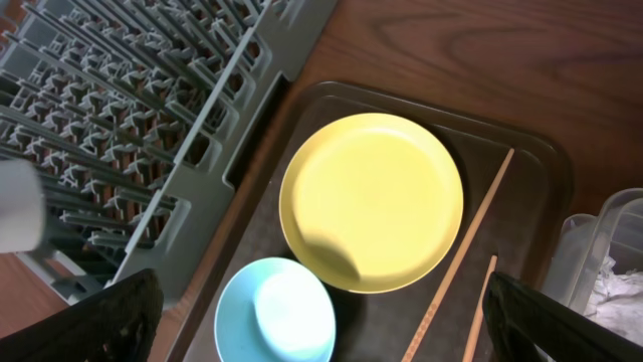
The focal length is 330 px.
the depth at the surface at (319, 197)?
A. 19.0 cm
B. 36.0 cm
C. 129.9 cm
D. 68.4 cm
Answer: B.
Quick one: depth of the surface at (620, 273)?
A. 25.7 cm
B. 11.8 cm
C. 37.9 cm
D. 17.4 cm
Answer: A.
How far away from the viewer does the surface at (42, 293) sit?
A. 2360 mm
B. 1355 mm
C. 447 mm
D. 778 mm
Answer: C.
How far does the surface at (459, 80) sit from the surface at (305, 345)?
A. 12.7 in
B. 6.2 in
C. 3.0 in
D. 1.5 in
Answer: A.
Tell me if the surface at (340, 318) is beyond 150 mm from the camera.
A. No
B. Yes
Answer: B.
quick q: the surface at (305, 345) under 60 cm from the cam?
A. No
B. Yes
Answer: B.
